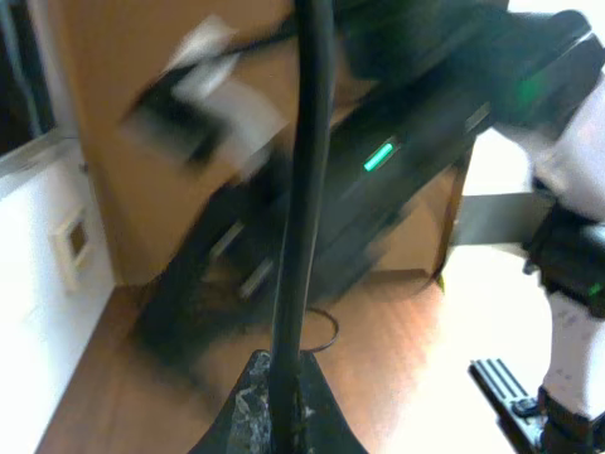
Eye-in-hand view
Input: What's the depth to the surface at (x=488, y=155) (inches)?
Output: Somewhere near 109.4 in.
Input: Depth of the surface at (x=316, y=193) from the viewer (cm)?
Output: It's about 8.0 cm away.
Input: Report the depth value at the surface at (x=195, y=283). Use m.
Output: Estimated at 0.176 m.
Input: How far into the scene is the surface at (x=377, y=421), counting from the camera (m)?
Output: That's 0.671 m.
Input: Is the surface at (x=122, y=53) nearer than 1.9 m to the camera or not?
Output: yes
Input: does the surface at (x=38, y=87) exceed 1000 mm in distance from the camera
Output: no
